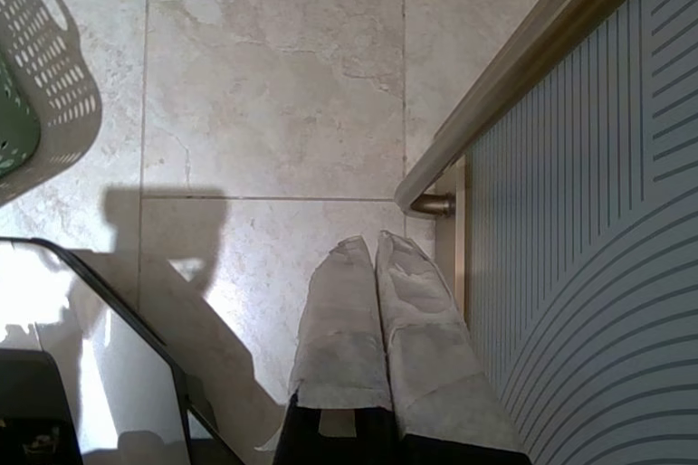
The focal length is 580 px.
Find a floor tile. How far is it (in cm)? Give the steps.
Location: (275, 20)
Edges: (148, 74), (401, 74)
Apparent span = 401 - 148 = 253 px
Actual span ≈ 32.1 cm
Distance from the camera = focal length · actual span / apparent span = 580 · 32.1 / 253 = 73.6 cm
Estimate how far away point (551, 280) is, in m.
0.419
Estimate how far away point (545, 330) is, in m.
0.427
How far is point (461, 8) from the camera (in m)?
0.749
